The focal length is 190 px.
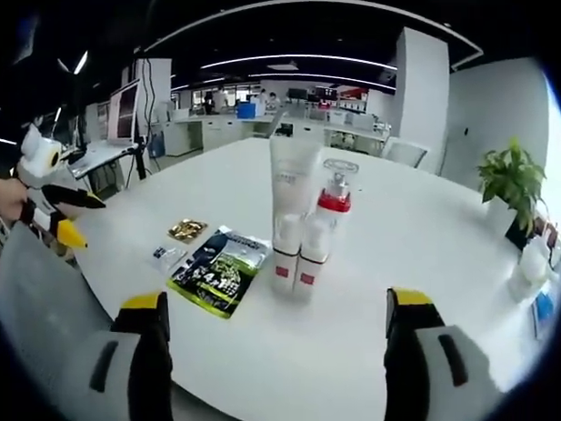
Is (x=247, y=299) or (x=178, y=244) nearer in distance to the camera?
(x=247, y=299)

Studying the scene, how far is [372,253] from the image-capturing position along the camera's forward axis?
1.045 feet

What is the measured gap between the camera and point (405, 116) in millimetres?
1919

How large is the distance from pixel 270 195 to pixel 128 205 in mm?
411

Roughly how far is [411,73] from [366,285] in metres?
2.802

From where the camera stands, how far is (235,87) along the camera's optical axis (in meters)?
4.881

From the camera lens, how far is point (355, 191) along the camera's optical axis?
551 millimetres

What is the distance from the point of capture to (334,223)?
0.589 feet

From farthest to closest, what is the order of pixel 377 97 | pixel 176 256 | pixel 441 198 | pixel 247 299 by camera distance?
pixel 377 97
pixel 441 198
pixel 176 256
pixel 247 299

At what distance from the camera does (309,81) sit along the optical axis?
4562 mm

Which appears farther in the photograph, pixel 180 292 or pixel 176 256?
pixel 176 256

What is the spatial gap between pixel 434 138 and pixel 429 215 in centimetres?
243.1

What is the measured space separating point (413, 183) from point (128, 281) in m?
0.976

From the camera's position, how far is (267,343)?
181mm

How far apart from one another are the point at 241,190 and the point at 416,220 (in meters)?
0.492

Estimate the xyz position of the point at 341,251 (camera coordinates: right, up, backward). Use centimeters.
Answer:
(10.8, -7.3, -32.4)

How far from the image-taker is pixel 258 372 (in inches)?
5.82

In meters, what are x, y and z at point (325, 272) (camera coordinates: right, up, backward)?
(0.069, -0.096, -0.281)

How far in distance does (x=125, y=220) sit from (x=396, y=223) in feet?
2.208

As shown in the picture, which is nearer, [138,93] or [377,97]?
[138,93]

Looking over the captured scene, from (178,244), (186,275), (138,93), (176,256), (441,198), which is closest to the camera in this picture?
(186,275)

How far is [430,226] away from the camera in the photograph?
399 mm

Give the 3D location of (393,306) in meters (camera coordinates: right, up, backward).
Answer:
(0.062, -0.053, -0.082)
